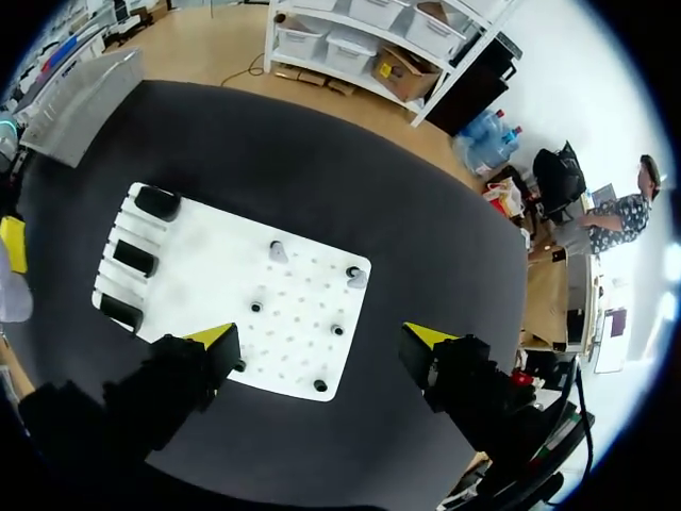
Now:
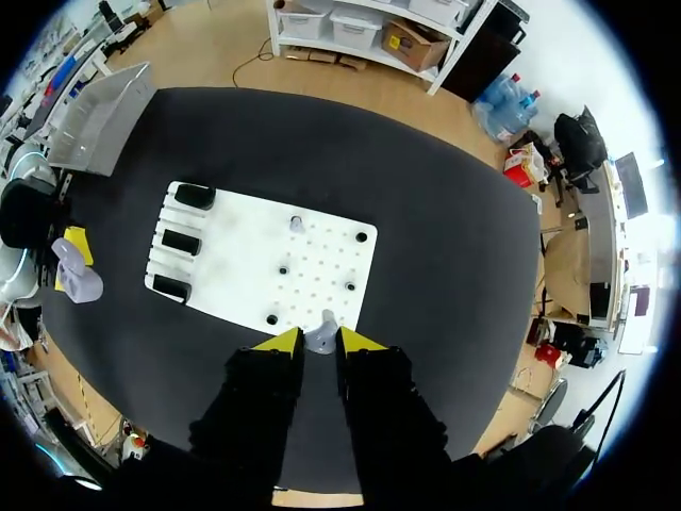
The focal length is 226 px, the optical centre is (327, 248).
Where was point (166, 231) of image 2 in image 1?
[120, 242]
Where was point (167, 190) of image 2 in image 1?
[128, 191]
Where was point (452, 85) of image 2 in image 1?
[436, 118]
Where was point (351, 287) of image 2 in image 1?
[338, 332]
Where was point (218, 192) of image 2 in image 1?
[184, 201]
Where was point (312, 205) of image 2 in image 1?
[296, 229]
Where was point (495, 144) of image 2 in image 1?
[473, 178]
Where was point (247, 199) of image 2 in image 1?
[219, 214]
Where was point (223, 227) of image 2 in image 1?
[187, 245]
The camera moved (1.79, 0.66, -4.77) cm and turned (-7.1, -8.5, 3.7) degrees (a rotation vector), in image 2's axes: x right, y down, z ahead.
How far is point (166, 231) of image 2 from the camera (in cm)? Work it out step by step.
Match in image 1: (120, 242)
Lens distortion: too large to triangulate
Estimated depth: about 22.9 cm
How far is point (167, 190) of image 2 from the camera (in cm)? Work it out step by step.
Match in image 1: (128, 191)
Lens distortion: too large to triangulate
Estimated depth: about 26.5 cm
